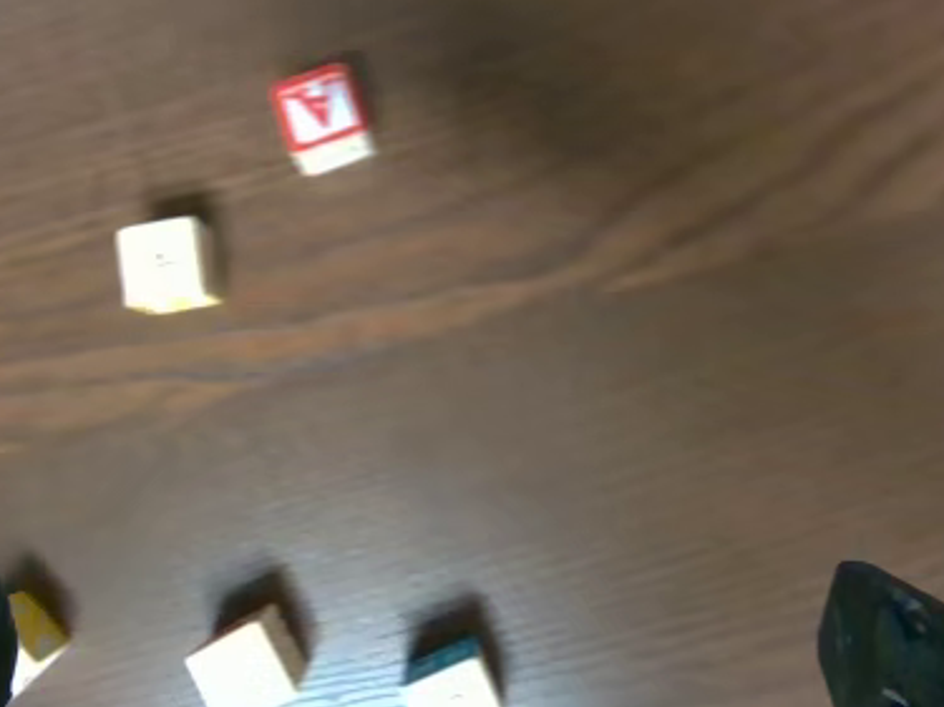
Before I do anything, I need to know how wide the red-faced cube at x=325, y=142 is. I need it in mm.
32 mm
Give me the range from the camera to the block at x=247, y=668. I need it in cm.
29.5 cm
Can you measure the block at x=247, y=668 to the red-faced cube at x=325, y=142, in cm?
19.7 cm
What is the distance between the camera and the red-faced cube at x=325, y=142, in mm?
312 mm
